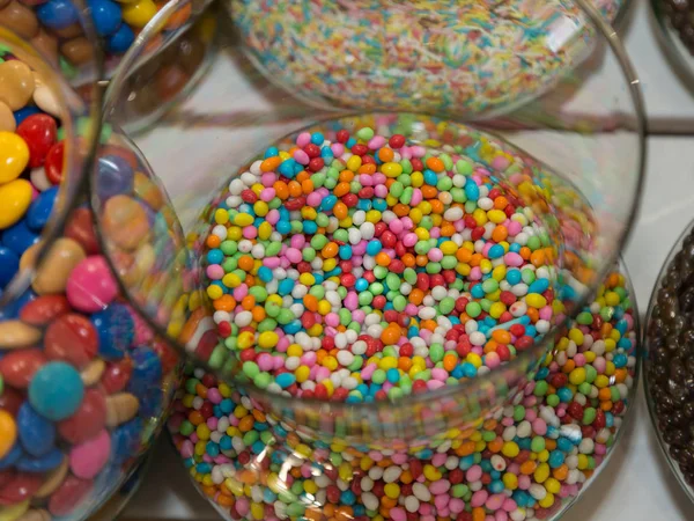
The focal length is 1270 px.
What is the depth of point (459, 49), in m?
0.367
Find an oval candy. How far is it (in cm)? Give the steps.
Position in the image: (56, 390)
Edges: (51, 419), (60, 361)
Size in pixels = √((60 - 51)² + (419 - 361)²) = 59 px
Real size ≈ 1.4 cm
Depth = focal length · real size / size in pixels = 1270 · 1.4 / 59 = 30.1 cm
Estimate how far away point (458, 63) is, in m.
0.369
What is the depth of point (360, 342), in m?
0.347
